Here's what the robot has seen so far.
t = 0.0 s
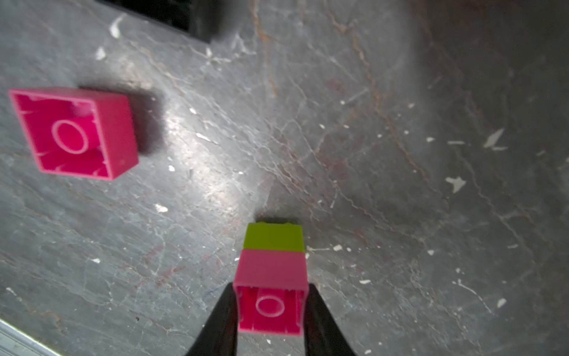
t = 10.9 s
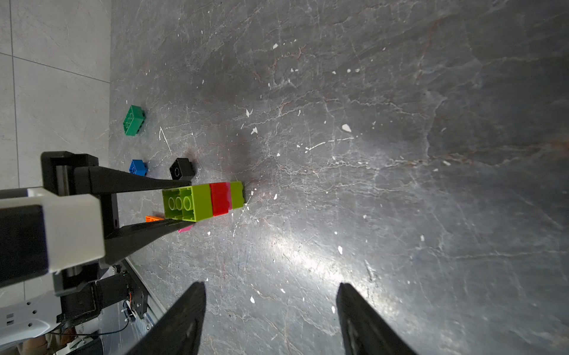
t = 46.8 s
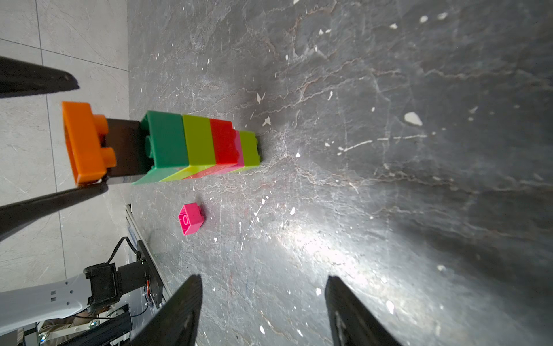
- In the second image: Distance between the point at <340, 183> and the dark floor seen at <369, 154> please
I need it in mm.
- The distance is about 35 mm.
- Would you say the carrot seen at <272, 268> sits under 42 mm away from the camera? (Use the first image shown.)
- no
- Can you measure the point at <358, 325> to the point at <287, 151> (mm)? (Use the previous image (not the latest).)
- About 167 mm.
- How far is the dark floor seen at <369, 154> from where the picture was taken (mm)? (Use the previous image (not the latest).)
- Somewhere near 170 mm.
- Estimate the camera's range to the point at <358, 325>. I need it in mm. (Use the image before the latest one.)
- Somewhere near 74 mm.
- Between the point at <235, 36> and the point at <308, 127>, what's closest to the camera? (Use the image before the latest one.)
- That would be the point at <308, 127>.
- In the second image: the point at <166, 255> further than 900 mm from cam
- no
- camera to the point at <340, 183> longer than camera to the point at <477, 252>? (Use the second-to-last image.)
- yes
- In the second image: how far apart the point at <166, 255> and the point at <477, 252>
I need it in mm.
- Estimated: 452 mm.
